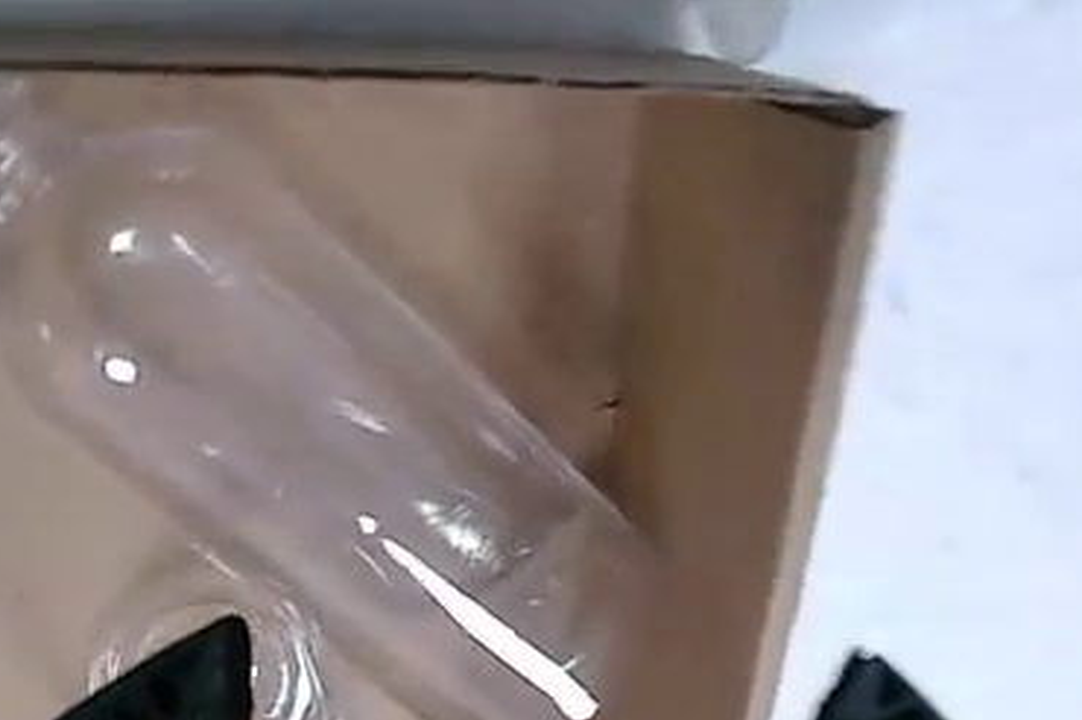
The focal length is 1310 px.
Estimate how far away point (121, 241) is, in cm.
18.9
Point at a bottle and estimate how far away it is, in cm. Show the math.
Location: (299, 449)
Opposite edges: (29, 185), (609, 654)
Apparent size = √((609 - 29)² + (654 - 185)²) = 746 px
Actual size ≈ 11.9 cm
Distance = focal length × actual size / apparent size = 1310 × 11.9 / 746 = 20.9 cm
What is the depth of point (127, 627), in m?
0.217
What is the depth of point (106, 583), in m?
0.213
